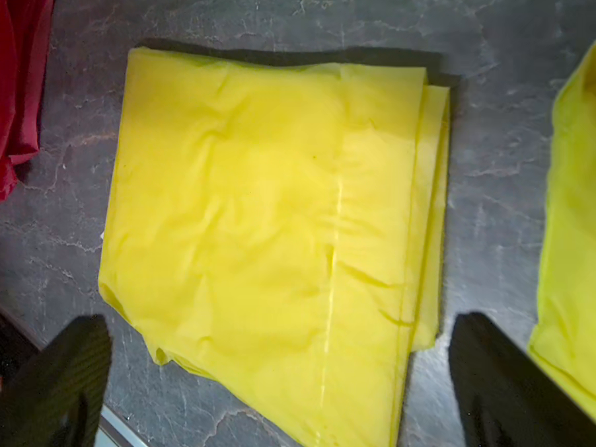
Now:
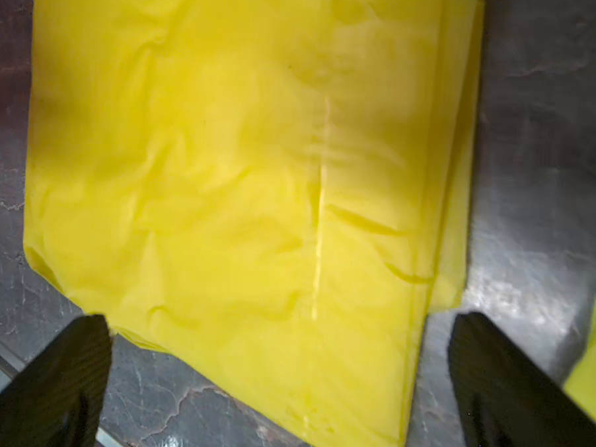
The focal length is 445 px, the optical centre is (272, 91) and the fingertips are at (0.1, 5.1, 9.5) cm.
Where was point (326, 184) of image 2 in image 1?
[338, 246]
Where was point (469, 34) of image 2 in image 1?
[436, 145]
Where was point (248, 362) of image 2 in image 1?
[275, 386]
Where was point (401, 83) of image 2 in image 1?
[390, 175]
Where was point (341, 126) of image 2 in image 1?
[349, 203]
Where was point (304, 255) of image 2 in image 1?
[320, 300]
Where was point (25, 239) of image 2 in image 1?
[100, 277]
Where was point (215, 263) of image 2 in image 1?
[252, 303]
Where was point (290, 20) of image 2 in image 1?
[315, 124]
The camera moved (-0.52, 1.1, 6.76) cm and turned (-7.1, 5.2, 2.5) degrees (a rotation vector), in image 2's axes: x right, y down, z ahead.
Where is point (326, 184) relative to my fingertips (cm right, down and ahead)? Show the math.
Match in image 1: (338, 246)
Lens distortion: small
Corrected for the turn = (338, 246) rotated by (7.1, -5.2, -2.5) degrees = (301, 183)
Disparity in x = 301 - 326 = -25 px
Pixels from centre = 301 - 272 = 29 px
Depth = (focal length · move right - pixels from centre · move ahead) / disparity = (445 · (-0.52) - 29 · 6.76) / (-25) = (-231.4 - 196.04) / (-25) = -427.44 / (-25) = 17.1 cm
Right of the camera ≈ 2.1 cm
Down from the camera ≈ 3.4 cm
Offset = (right, down, depth) - fingertips = (2.1, 3.4, 17.1) - (0.1, 5.1, 9.5) = (2.0, -1.7, 7.6) cm
Between the fingers? no
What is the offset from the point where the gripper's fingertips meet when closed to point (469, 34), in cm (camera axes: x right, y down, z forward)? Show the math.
Match in image 1: (436, 145)
Lens distortion: small
Corrected for the turn = (436, 145) rotated by (7.1, -5.2, -2.5) degrees = (392, 83)
Disparity in x = 392 - 469 = -77 px
Pixels from centre = 392 - 272 = 120 px
Depth = (focal length · move right - pixels from centre · move ahead) / disparity = (445 · (-0.52) - 120 · 6.76) / (-77) = (-231.4 - 811.2) / (-77) = -1042.6 / (-77) = 13.5 cm
Right of the camera = (x - centre x) · depth / focal length = (469 - 272) · 13.5 / 445 = 6.0 cm
Down from the camera = (y - centre y) · depth / focal length = (34 - 91) · 13.5 / 445 = -1.7 cm
Offset = (right, down, depth) - fingertips = (6.0, -1.7, 13.5) - (0.1, 5.1, 9.5) = (5.9, -6.8, 4.0) cm
Between the fingers? no
